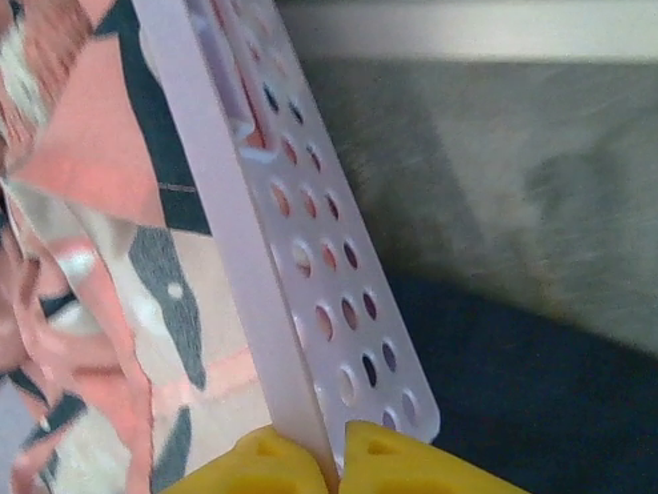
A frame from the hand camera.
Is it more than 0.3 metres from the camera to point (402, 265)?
No
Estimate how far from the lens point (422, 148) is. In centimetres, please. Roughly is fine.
About 18 centimetres
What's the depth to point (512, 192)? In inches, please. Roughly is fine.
About 6 inches
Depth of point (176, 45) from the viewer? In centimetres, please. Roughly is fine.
About 9 centimetres
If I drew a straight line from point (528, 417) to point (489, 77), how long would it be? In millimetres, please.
About 109 millimetres
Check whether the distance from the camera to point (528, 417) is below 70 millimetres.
No
